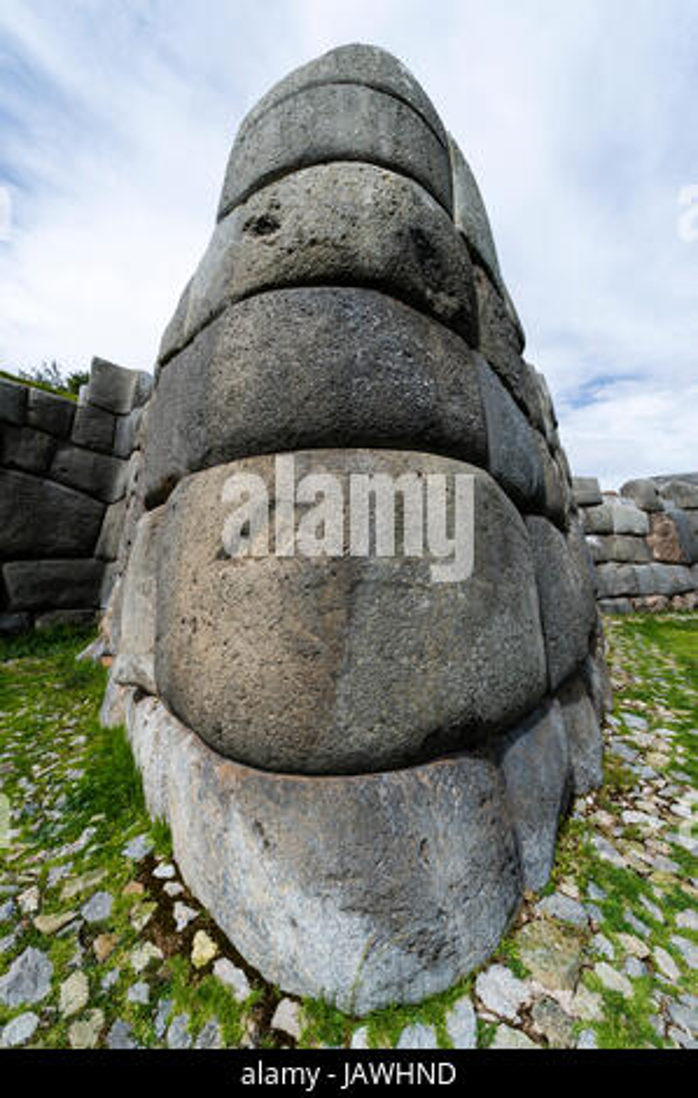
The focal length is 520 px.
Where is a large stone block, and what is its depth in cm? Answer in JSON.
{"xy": [337, 867], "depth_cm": 175.0}
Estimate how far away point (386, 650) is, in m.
1.91
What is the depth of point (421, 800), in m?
1.86
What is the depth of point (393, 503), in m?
2.04
